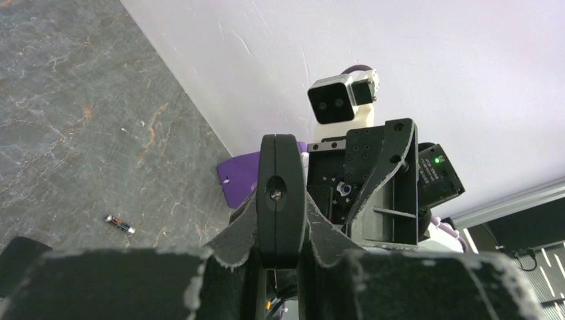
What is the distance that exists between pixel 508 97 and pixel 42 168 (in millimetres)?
835

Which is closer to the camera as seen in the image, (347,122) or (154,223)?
(347,122)

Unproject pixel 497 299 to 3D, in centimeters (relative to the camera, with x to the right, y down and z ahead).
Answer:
(2.4, 1.6, 3.2)

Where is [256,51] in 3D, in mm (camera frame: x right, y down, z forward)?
(-71, -259, 679)

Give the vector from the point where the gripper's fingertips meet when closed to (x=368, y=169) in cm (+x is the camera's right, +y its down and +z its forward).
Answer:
(7.1, -1.2, 9.3)

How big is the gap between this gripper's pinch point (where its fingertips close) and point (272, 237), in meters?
0.077

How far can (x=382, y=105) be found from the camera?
675 millimetres

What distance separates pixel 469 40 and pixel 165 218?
68.0cm

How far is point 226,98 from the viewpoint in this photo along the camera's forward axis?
0.739 meters

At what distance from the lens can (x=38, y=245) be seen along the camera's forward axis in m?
0.307

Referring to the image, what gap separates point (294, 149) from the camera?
3.20 inches

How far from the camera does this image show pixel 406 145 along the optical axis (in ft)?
0.694

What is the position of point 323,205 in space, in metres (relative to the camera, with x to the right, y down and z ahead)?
(0.032, 0.040, 0.254)

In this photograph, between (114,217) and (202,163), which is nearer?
(114,217)

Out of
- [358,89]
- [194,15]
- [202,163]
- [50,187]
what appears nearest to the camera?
[358,89]

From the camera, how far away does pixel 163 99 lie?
23.73 inches

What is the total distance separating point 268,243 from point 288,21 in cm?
65.7

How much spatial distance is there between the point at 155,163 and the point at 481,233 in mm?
910

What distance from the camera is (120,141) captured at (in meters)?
0.465

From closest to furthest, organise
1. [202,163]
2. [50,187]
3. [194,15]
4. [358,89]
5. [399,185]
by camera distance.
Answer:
1. [399,185]
2. [358,89]
3. [50,187]
4. [202,163]
5. [194,15]

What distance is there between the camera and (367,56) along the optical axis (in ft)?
2.091

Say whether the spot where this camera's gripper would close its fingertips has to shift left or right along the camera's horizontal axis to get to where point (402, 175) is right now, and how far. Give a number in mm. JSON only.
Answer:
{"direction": "right", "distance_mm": 91}

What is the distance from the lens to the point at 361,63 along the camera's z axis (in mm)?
645

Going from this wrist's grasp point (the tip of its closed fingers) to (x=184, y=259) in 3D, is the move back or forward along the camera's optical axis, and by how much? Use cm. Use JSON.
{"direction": "back", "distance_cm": 11.3}

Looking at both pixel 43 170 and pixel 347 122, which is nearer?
pixel 347 122

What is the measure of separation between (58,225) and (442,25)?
73.1 centimetres
